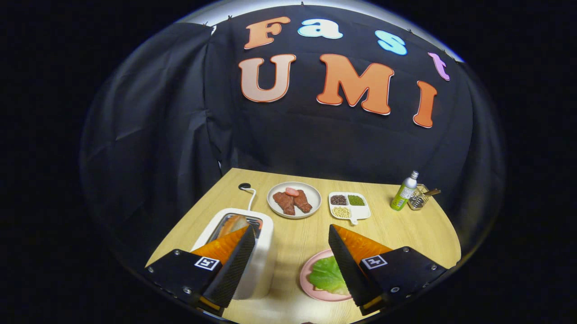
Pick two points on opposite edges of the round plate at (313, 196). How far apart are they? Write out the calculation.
Real span ~ 19.8 cm
Opposite edges: (267, 200), (321, 200)
Span in the image = 321 - 267 = 54 px
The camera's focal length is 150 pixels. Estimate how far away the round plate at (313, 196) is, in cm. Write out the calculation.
Depth = focal length * real span / span in the image = 150 * 19.8 / 54 = 55.0 cm
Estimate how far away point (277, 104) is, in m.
0.665
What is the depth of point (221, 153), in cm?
86.4
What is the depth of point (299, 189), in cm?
59.2
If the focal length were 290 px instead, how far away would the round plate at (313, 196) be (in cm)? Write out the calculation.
Depth = focal length * real span / span in the image = 290 * 19.8 / 54 = 106.3 cm
